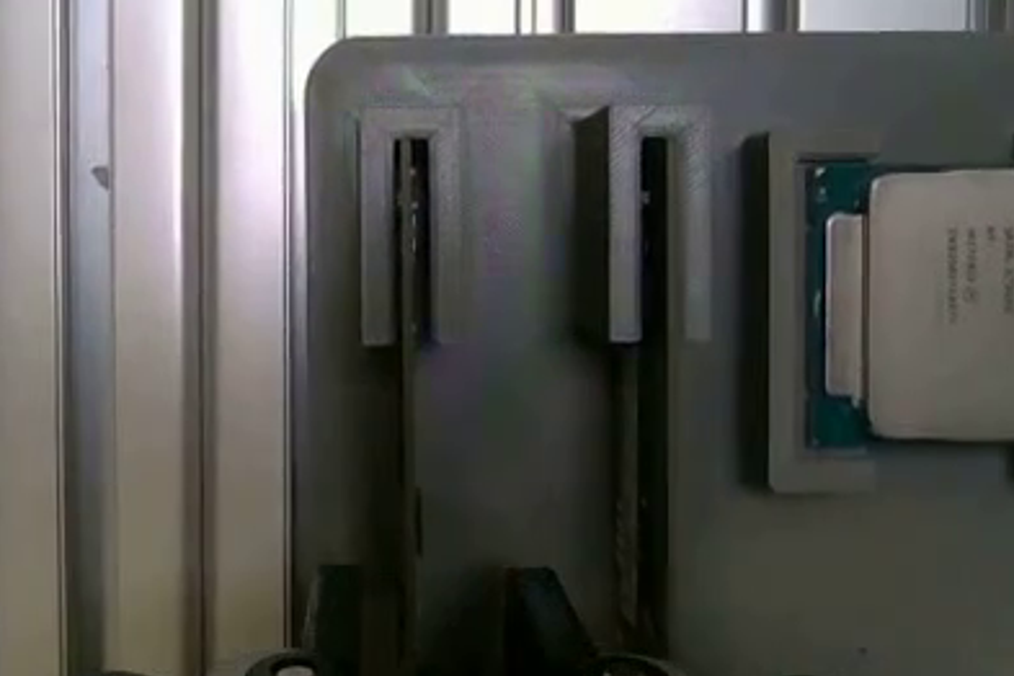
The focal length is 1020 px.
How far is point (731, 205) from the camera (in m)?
0.169
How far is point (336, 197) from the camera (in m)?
0.169
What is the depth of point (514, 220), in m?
0.171
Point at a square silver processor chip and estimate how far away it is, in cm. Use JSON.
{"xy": [986, 256], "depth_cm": 15.7}
